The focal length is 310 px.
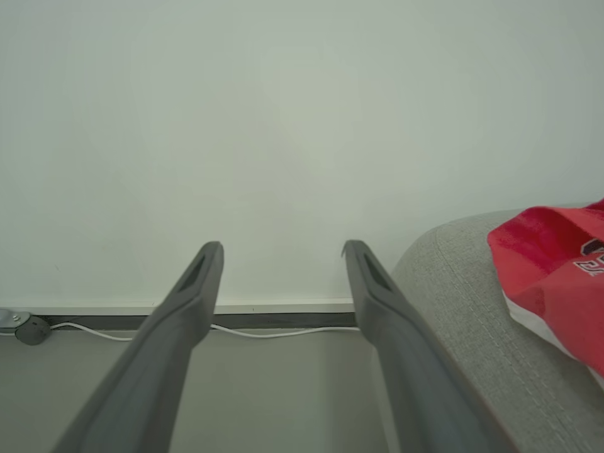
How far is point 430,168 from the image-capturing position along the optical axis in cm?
42.1

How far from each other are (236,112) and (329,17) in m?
0.15

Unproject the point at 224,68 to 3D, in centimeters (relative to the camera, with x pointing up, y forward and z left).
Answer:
(18.4, 35.3, 9.0)

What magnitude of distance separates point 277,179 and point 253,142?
5.9 centimetres

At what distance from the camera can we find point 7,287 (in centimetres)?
51.4

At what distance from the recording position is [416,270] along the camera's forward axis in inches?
11.16

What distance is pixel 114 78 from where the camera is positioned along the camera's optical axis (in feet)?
1.16

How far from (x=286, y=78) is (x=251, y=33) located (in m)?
0.06

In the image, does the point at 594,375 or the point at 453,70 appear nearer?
the point at 594,375

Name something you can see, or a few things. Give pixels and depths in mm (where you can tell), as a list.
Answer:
- red garment (594, 283): 133 mm
- white cable (265, 336)
- pale wall (248, 126): 387 mm

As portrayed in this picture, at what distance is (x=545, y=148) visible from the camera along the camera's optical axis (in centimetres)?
40.8

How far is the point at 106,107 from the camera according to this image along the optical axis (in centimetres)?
36.9

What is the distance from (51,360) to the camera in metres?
0.49

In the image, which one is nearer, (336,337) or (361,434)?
(361,434)

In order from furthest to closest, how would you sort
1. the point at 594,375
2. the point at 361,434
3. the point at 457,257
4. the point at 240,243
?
the point at 240,243
the point at 361,434
the point at 457,257
the point at 594,375

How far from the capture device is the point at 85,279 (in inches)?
20.00

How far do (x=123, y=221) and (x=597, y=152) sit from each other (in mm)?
650

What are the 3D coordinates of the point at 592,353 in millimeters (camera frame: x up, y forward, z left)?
(-48, 124, -111)
